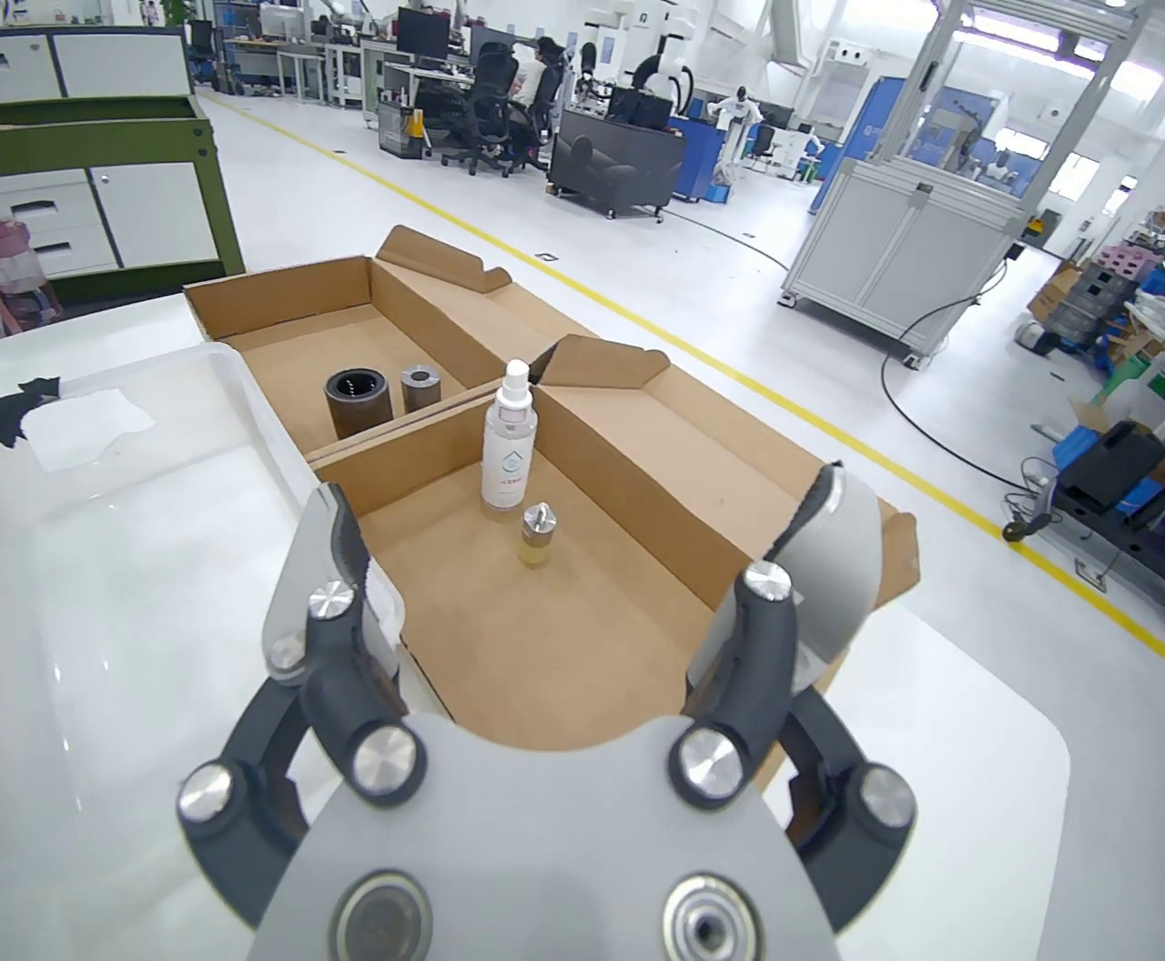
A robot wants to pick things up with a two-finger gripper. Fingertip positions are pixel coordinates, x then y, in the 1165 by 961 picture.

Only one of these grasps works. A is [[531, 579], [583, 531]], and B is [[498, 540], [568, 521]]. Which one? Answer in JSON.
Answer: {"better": "B", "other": "slips"}

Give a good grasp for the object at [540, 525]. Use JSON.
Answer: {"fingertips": [[499, 545], [572, 526]]}

